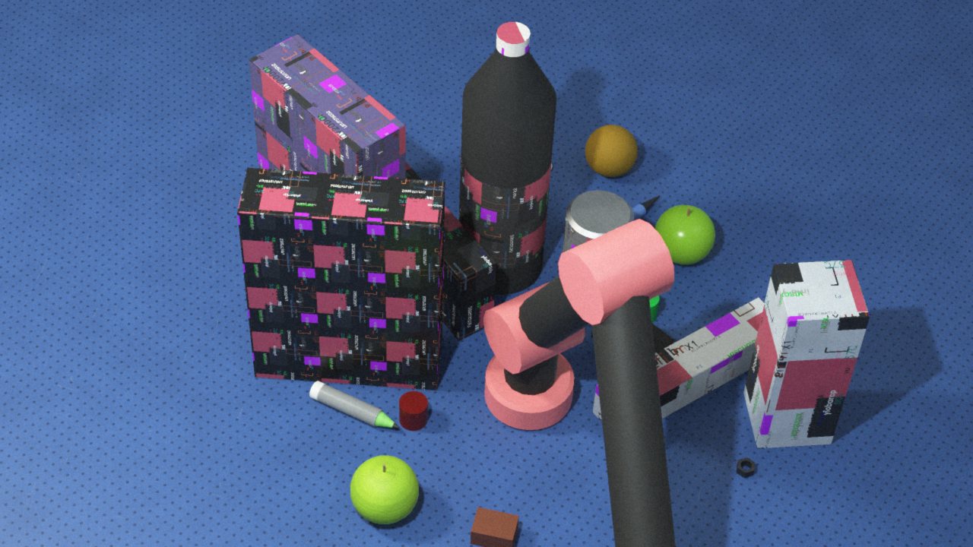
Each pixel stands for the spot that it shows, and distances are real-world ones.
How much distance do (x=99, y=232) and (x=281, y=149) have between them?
0.24 m

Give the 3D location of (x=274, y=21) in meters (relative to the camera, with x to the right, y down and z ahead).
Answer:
(-0.249, -0.295, 2.054)

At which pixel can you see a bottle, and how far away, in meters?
(508, 159), 1.639 meters

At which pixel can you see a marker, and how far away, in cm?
(350, 406), 166.4 cm

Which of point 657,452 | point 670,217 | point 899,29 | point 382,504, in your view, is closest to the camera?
point 657,452

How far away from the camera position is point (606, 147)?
6.103 ft

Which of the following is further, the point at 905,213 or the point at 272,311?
the point at 905,213

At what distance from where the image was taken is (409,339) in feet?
5.39

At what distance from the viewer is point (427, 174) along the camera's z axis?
6.218 feet

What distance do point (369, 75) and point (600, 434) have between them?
557 millimetres

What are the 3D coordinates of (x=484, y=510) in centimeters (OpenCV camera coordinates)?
(-0.2, 21.4, 158.5)

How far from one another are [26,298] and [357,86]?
1.341 feet

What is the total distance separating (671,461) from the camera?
1653 millimetres

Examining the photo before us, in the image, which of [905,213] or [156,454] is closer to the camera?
[156,454]

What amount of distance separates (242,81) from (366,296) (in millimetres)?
480

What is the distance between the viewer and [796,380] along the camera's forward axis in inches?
62.58

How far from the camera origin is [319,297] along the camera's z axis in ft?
5.27

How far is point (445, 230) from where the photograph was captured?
5.617 ft

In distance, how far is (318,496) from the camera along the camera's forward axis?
1614 mm
